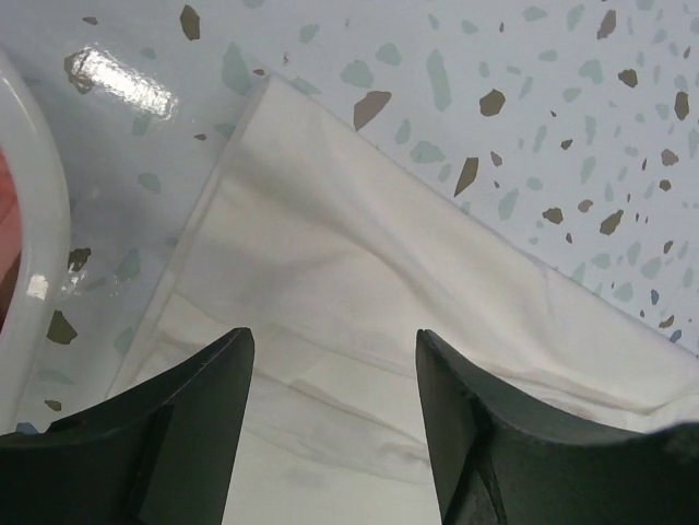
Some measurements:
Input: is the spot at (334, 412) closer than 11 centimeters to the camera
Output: no
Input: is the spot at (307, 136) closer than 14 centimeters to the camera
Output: no
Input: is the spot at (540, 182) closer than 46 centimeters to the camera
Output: yes
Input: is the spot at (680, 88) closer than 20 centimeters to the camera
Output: no
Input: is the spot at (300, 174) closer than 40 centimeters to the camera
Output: yes
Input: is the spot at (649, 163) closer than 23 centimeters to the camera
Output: no
